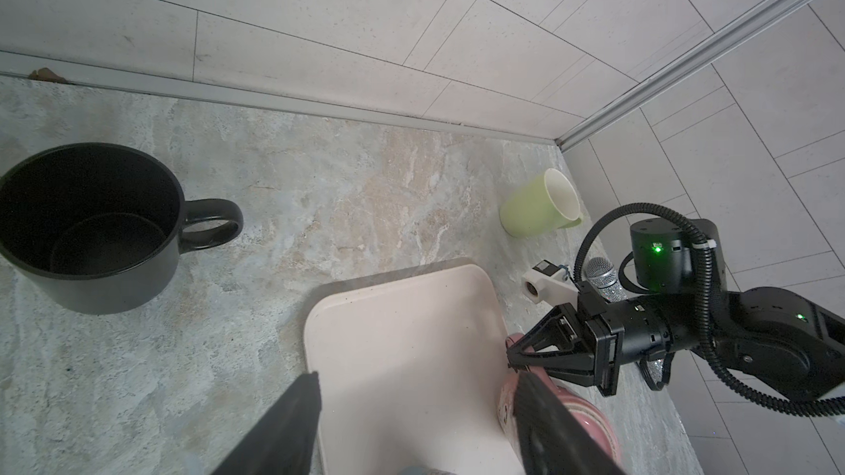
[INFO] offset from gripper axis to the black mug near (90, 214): 0.247 m left; 0.032 m down
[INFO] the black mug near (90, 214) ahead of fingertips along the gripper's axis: 0.151 m
